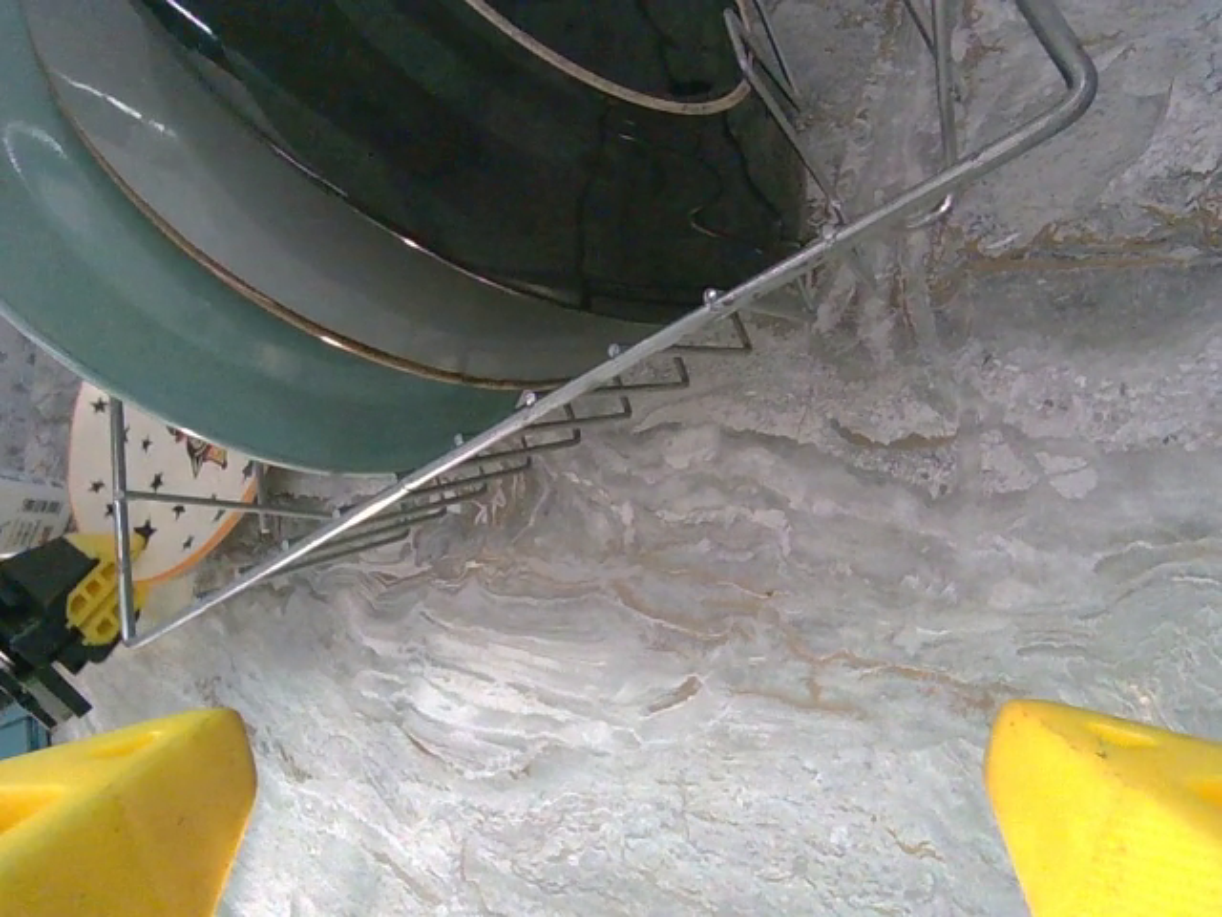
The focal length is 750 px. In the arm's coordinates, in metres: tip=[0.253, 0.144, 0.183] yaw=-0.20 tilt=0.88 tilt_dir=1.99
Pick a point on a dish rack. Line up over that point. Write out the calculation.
Dish rack: pixel (489, 459)
Where the gripper would land: (938, 675)
Offset right in the picture ≈ -0.082 m
Offset up in the picture ≈ 0.060 m
Picture right, in the arm's axes = (cos(yaw), sin(yaw)) = (cos(-0.20), sin(-0.20)) = (0.980, -0.199)
Picture up, in the arm's axes = (-sin(yaw), cos(yaw)) = (0.199, 0.980)
Move = offset right * picture right + offset up * picture up = -0.082 * (0.980, -0.199) + 0.060 * (0.199, 0.980) = (-0.068, 0.075) m
Goal = tip + move = (0.253, 0.144) + (-0.068, 0.075) = (0.185, 0.219) m
Length of the move = sqrt((-0.068)^2 + 0.075^2) = 0.101 m
Lined up already (within 0.02 m)? 0.101 >= 0.02, so no
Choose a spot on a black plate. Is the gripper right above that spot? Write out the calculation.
Black plate: pixel (579, 151)
Where the gripper would land: (938, 675)
Offset right in the picture ≈ -0.035 m
Offset up in the picture ≈ 0.122 m
Picture right, in the arm's axes = (cos(yaw), sin(yaw)) = (cos(-0.20), sin(-0.20)) = (0.980, -0.199)
Picture up, in the arm's axes = (-sin(yaw), cos(yaw)) = (0.199, 0.980)
Move = offset right * picture right + offset up * picture up = -0.035 * (0.980, -0.199) + 0.122 * (0.199, 0.980) = (-0.010, 0.127) m
Goal = tip + move = (0.253, 0.144) + (-0.010, 0.127) = (0.243, 0.271) m
Length of the move = sqrt((-0.010)^2 + 0.127^2) = 0.127 m
Lined up (within 0.02 m)? 0.127 >= 0.02, so no
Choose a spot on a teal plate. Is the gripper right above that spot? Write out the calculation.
Teal plate: pixel (96, 285)
Where the gripper would land: (938, 675)
Offset right in the picture ≈ -0.147 m
Offset up in the picture ≈ 0.102 m
Picture right, in the arm's axes = (cos(yaw), sin(yaw)) = (cos(-0.20), sin(-0.20)) = (0.980, -0.199)
Picture up, in the arm's axes = (-sin(yaw), cos(yaw)) = (0.199, 0.980)
Move = offset right * picture right + offset up * picture up = -0.147 * (0.980, -0.199) + 0.102 * (0.199, 0.980) = (-0.124, 0.129) m
Goal = tip + move = (0.253, 0.144) + (-0.124, 0.129) = (0.129, 0.273) m
Length of the move = sqrt((-0.124)^2 + 0.129^2) = 0.179 m
Lined up (within 0.02 m)? 0.179 >= 0.02, so no
